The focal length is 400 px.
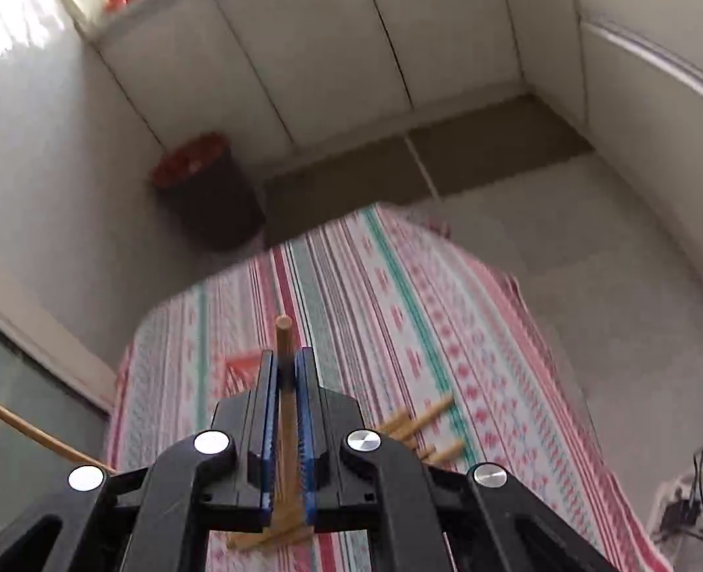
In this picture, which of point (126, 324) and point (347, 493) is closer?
point (347, 493)

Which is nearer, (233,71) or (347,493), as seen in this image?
(347,493)

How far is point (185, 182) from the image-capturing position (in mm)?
964

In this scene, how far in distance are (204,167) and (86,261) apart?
1.289 feet

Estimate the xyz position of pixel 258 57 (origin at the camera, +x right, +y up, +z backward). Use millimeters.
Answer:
(-245, 648, -994)

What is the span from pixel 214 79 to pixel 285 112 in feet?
0.795

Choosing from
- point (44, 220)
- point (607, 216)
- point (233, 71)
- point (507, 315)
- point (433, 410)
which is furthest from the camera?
point (233, 71)

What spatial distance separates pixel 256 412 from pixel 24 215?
2.539ft

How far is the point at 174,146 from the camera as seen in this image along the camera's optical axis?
45.78 inches

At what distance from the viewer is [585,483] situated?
30.3 cm

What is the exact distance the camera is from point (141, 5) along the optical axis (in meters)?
0.805

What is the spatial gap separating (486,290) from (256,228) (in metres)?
0.845

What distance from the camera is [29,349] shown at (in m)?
0.431

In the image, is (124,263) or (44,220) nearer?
(44,220)

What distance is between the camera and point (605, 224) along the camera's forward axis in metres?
0.780

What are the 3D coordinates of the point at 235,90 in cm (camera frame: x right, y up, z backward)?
(-32.8, 57.6, -105.9)

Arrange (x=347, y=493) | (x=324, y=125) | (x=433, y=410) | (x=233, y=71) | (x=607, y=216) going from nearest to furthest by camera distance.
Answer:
(x=347, y=493) < (x=433, y=410) < (x=607, y=216) < (x=233, y=71) < (x=324, y=125)

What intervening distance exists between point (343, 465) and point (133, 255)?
38.83 inches

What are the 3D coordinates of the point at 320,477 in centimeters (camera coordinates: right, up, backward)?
(-0.5, -3.9, -7.6)

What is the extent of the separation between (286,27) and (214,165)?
443 millimetres

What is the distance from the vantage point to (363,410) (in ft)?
1.434

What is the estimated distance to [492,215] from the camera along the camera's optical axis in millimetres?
918

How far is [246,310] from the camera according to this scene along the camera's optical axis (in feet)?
1.951
